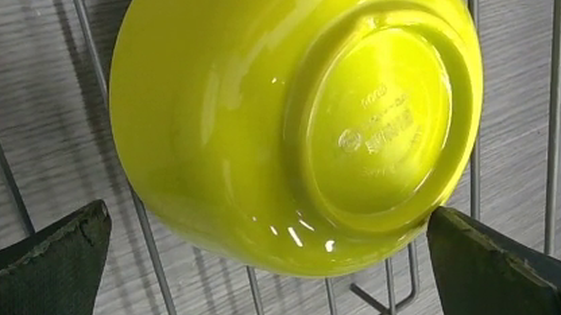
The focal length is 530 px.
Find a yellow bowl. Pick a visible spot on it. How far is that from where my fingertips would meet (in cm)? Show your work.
Where the fingertips would meet: at (273, 214), depth ≈ 14.9 cm
Yellow bowl: at (298, 66), depth ≈ 11.6 cm
Ahead = object depth - fingertip depth = 11.6 - 14.9 = -3.3 cm
Right of the fingertips ≈ 0.6 cm
Down from the fingertips ≈ -3.6 cm
Total distance = √(ahead² + right² + down²) = √((-3.3)² + 0.6² + (-3.6)²) = 4.9 cm
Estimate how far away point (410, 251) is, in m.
0.264
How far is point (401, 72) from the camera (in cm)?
12.9
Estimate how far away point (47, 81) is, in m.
0.154
